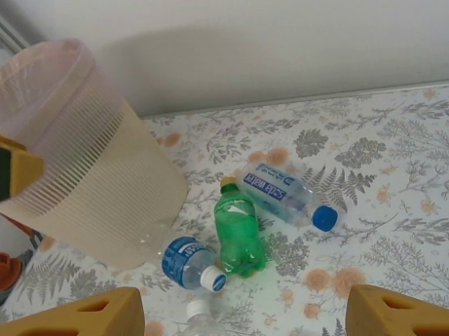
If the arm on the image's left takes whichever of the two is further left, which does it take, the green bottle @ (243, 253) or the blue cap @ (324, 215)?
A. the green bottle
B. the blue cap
A
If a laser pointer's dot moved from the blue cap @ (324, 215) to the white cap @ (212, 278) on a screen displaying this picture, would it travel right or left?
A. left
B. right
A
